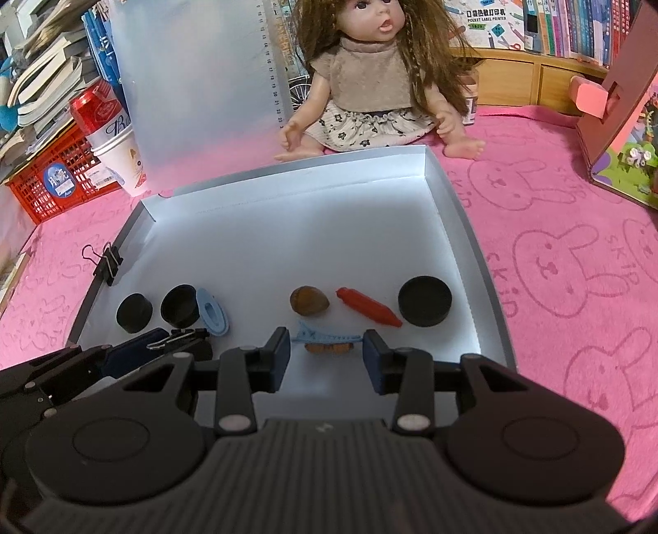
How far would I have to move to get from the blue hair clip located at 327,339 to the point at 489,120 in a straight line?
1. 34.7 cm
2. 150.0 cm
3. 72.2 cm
1.

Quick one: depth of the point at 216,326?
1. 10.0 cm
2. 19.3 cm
2.

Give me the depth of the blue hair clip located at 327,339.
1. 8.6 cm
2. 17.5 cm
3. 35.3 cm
2.

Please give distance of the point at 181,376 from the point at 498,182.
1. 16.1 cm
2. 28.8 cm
2.

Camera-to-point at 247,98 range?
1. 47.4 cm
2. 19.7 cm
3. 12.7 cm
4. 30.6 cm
4.

